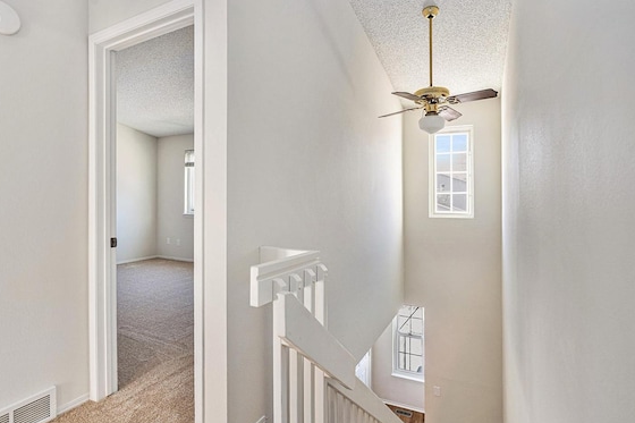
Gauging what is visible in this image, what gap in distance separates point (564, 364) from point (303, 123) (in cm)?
185

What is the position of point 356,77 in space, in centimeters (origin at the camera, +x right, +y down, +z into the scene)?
(39, -133, 342)

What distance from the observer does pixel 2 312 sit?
153cm

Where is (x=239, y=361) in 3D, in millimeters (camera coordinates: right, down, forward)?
(-367, 709, 1579)

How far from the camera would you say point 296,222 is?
7.05 ft

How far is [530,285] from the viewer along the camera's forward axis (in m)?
1.94

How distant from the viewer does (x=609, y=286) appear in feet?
2.54

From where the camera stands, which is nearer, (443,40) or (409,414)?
(443,40)

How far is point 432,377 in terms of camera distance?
5503 mm

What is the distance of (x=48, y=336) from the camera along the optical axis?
1.70 metres

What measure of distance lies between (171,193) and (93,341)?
20.3 feet

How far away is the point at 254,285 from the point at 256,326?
0.81m

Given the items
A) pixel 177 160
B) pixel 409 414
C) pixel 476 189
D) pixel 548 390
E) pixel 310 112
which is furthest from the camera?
pixel 177 160

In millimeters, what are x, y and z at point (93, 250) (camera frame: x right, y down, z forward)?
(-1233, 215, 1866)

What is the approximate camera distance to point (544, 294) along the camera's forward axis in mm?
1504

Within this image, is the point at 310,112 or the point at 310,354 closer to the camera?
the point at 310,354

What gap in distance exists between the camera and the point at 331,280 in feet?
8.77

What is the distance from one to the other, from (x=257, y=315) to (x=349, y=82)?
7.83 feet

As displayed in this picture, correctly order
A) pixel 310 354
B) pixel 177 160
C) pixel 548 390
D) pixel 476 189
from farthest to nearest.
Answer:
pixel 177 160
pixel 476 189
pixel 548 390
pixel 310 354

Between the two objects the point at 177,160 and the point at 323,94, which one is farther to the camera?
the point at 177,160

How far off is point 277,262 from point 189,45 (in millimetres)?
3238

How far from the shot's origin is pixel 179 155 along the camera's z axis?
7.53m

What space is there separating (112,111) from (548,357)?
2523 millimetres
